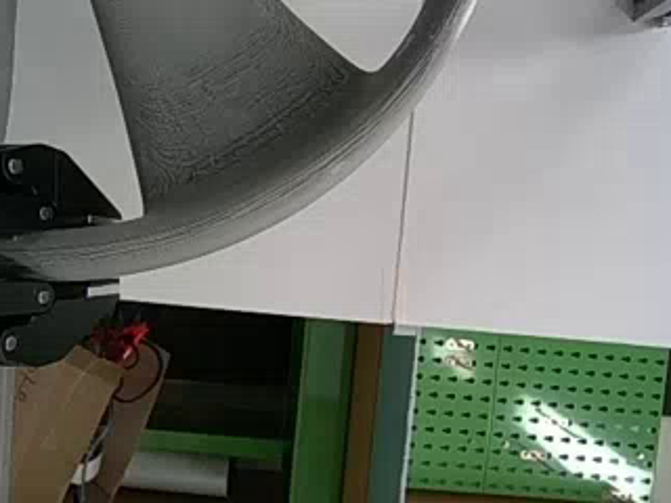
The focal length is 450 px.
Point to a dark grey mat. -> no dark grey mat in view
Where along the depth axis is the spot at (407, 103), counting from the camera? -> 5 inches
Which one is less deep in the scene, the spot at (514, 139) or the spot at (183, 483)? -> the spot at (514, 139)
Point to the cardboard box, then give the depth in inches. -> (66, 418), 26 inches
